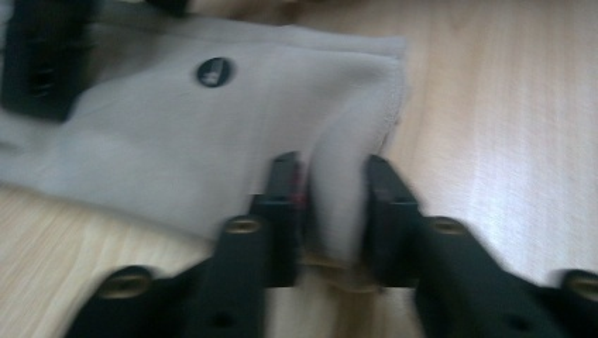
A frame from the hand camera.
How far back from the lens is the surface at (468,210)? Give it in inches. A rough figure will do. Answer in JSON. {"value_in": 4}
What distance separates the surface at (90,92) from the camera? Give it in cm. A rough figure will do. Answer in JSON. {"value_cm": 14}
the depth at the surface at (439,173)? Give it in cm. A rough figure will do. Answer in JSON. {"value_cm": 11}
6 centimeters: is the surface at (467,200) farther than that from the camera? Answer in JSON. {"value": true}
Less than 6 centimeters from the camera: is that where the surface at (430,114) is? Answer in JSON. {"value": false}
